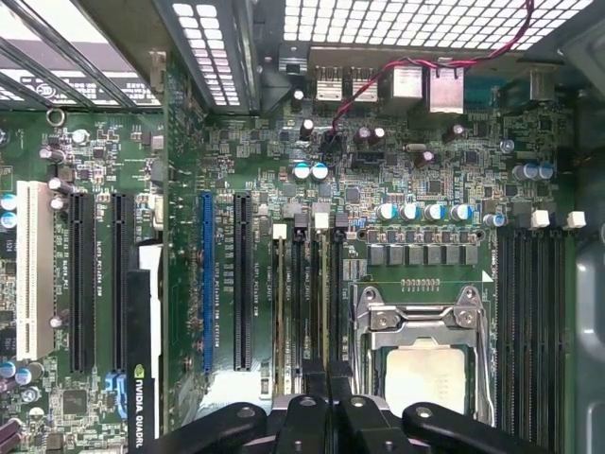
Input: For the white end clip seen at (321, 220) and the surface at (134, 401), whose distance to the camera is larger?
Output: white end clip seen at (321, 220)
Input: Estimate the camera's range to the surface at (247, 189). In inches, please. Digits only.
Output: 7.8
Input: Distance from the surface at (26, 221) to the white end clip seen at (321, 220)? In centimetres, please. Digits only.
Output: 14.1
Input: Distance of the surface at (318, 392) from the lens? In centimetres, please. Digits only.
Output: 12.0
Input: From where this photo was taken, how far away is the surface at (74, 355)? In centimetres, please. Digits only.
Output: 18.3
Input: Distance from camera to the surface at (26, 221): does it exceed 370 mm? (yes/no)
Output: No.
